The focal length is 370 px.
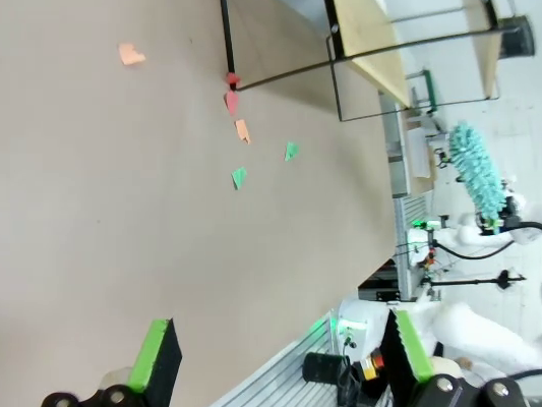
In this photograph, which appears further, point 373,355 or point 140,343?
point 373,355

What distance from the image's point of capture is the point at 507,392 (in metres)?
0.08

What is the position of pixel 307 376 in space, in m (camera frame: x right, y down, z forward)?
(0.096, 0.435, 0.855)

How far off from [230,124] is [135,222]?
7.77 inches

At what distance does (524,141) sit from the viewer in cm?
273.7

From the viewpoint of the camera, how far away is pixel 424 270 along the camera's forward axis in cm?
232.8

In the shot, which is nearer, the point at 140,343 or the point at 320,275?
the point at 140,343

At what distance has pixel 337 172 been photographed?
759mm

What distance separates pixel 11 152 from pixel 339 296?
638 millimetres

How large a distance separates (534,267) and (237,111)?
3422 millimetres

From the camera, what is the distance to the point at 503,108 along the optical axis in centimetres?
280.9

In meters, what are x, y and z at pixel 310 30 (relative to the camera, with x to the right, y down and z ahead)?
(0.088, -0.373, 0.731)

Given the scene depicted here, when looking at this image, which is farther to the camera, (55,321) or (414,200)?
(414,200)

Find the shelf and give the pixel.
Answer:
(366, 46)

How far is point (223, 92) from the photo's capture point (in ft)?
1.51

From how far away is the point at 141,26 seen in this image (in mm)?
346

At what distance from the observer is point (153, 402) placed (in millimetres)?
101

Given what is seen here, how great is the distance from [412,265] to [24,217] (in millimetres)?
2142
